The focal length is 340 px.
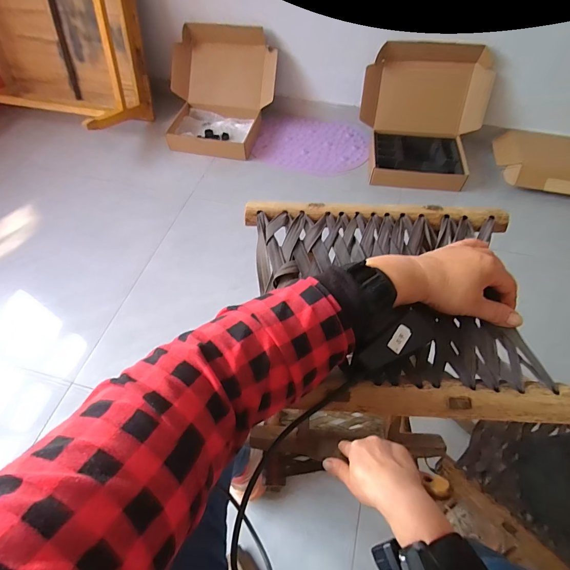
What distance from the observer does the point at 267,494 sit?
0.74 meters

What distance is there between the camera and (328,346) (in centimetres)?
26.1

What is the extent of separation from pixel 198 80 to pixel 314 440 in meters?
1.63

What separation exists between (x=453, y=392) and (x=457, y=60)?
1.56m

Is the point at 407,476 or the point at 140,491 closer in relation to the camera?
the point at 140,491

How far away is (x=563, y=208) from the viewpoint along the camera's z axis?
143.9 cm

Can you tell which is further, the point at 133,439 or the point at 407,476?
the point at 407,476

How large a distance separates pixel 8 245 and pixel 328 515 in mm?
1325

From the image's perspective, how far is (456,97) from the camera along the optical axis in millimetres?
1414

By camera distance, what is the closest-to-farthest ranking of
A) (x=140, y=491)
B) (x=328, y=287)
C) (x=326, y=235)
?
(x=140, y=491) < (x=328, y=287) < (x=326, y=235)

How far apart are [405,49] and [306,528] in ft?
5.40

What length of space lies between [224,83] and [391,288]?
5.261ft

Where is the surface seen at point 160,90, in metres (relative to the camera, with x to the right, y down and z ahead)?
(-0.578, -0.905, 1.564)

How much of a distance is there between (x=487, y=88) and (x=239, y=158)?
1.06 m

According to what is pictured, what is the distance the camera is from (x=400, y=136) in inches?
58.71

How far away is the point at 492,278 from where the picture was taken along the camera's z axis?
0.32 meters

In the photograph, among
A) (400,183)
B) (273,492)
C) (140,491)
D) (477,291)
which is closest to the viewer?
(140,491)

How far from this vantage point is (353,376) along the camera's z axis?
287mm

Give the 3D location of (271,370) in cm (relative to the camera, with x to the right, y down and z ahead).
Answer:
(-1.0, 6.1, 23.7)

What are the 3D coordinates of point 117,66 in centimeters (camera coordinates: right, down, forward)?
(-69.2, -90.0, 138.6)

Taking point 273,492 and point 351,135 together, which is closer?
point 273,492

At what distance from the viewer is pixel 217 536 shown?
1.355 ft

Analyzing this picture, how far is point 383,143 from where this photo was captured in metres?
1.48
